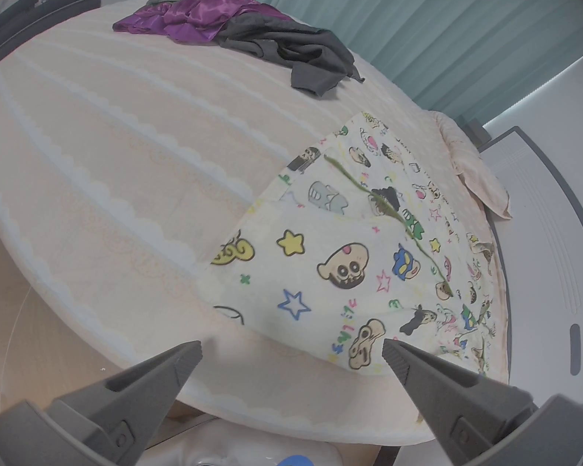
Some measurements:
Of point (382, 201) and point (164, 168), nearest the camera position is point (164, 168).
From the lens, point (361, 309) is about 156 mm away.
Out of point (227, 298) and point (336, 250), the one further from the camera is point (336, 250).
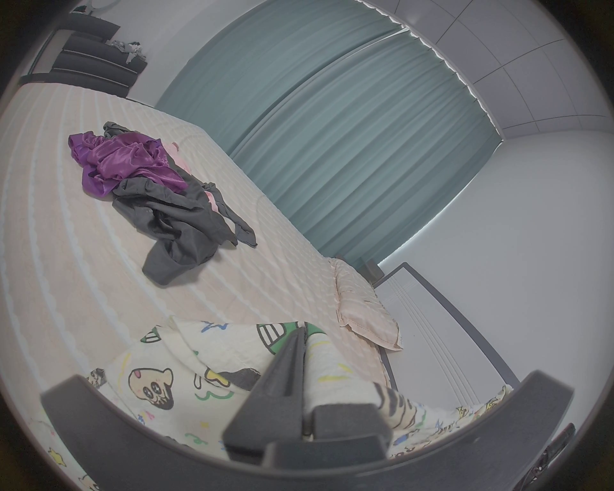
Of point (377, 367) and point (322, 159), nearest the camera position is point (377, 367).
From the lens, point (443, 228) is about 1134 mm away.
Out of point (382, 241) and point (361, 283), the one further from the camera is point (382, 241).
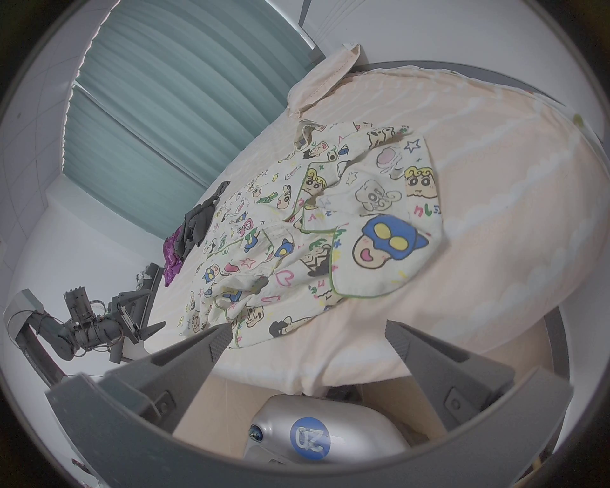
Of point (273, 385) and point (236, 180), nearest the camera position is point (273, 385).
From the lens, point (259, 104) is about 1173 mm away.
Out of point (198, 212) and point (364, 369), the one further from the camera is point (198, 212).
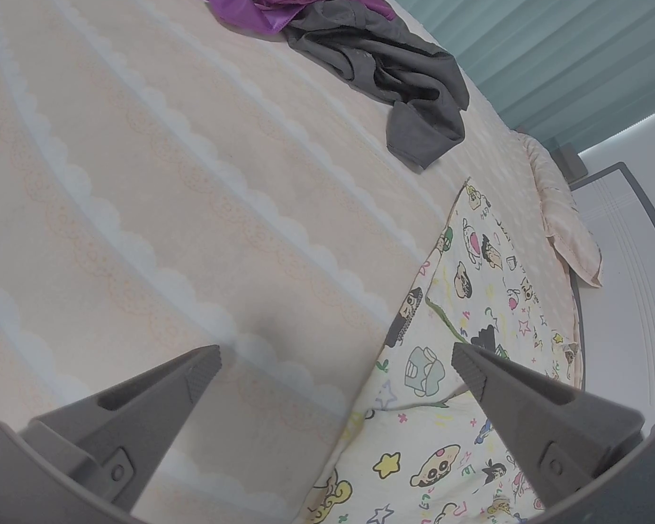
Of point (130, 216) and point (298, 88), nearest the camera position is point (130, 216).
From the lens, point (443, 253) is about 244 mm away.
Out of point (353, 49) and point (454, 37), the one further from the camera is point (454, 37).
